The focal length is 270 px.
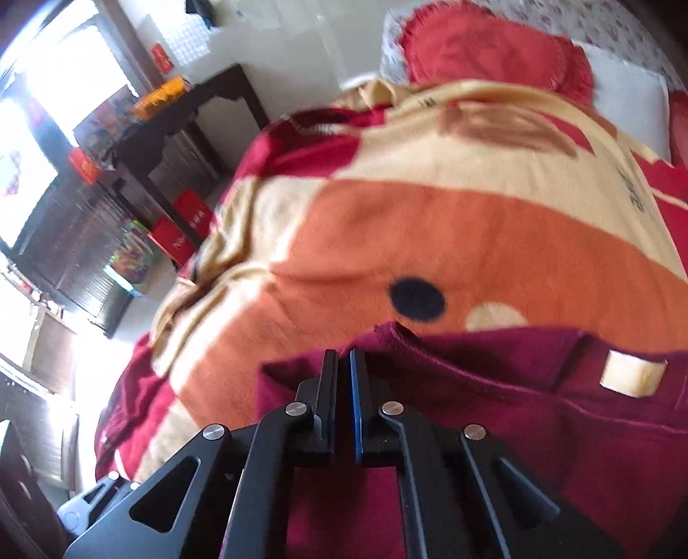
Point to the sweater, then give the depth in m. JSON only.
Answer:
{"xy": [495, 409], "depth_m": 0.101}

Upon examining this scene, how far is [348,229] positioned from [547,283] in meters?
0.13

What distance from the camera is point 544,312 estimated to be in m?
0.11

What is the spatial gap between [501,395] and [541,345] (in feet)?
0.10

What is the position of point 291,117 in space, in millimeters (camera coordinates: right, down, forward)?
(-75, -240, 310)

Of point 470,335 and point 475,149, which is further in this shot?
point 475,149

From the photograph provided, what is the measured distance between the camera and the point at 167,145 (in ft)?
4.78

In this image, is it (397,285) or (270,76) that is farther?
(270,76)

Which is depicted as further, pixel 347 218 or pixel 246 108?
pixel 246 108

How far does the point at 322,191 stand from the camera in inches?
8.50

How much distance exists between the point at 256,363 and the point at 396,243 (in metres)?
0.12

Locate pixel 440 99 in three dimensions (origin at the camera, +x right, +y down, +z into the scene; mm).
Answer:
(104, -205, 220)

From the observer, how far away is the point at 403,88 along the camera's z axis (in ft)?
0.90

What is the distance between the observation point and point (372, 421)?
0.07 metres

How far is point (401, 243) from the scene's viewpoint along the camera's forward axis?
161 millimetres

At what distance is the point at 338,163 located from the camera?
0.24m

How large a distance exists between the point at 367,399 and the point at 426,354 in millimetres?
46

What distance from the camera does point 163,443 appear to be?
158 mm
